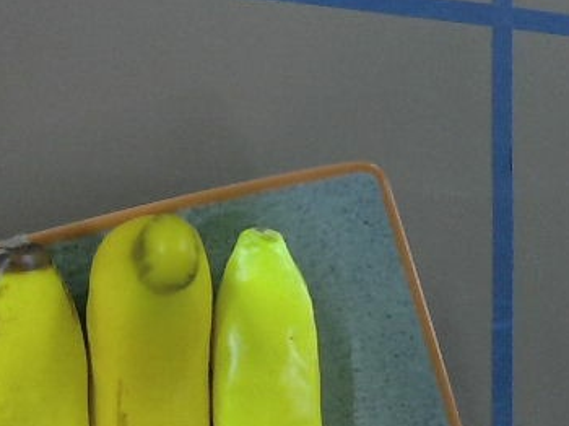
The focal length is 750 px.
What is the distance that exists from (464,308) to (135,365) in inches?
6.42

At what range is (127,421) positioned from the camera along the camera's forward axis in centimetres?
21.9

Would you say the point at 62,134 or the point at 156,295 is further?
the point at 62,134

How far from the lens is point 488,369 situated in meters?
0.33

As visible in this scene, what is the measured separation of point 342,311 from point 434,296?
81 millimetres

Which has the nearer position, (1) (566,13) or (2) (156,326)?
(2) (156,326)

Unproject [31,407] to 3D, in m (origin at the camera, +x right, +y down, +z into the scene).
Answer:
(-0.071, 0.055, 0.213)

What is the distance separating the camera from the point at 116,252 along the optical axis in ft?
0.73

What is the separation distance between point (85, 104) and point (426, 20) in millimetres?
153

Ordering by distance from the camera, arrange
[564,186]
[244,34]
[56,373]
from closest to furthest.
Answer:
[56,373]
[244,34]
[564,186]

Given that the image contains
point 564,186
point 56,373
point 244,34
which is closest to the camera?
point 56,373

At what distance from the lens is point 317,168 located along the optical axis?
0.32 metres

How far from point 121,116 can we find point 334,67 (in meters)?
0.09

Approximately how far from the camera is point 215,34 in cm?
31.7

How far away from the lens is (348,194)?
0.26 meters

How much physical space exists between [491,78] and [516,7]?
0.04 metres

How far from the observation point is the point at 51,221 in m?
0.29

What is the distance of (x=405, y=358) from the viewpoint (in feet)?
0.85

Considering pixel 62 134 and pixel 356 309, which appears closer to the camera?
pixel 356 309

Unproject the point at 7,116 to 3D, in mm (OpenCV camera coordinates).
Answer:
(-106, -37, 294)

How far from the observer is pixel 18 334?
8.41 inches

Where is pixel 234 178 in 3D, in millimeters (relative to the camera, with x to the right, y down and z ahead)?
(-20, -14, 311)
